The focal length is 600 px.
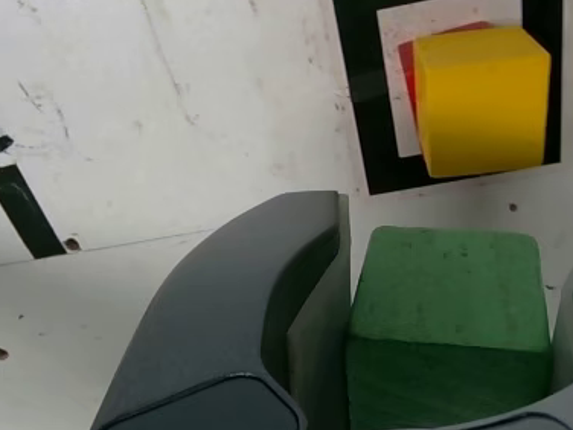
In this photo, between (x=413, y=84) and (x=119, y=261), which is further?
(x=119, y=261)

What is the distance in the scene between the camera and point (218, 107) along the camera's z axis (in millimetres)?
290

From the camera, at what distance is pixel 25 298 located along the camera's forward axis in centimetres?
35.6

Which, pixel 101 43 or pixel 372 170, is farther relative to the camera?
pixel 372 170

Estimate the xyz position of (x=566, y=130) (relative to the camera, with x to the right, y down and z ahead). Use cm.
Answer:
(13.6, -4.1, 28.5)

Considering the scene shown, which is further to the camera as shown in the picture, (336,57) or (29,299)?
(29,299)

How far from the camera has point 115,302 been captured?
35.4 cm

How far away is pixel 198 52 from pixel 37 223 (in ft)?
0.434

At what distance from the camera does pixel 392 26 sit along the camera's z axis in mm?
267

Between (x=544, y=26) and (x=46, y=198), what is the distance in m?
0.257

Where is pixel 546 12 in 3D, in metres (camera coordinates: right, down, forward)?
(0.113, -0.088, 0.259)

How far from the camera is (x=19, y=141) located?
0.305 meters

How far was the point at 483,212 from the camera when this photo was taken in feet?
1.017

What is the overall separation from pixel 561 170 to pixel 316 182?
12.5cm

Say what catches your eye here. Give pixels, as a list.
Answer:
- green cube [448, 327]

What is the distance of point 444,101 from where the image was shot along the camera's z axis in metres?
0.208

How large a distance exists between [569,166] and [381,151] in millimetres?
96

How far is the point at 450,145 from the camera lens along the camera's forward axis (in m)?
0.216
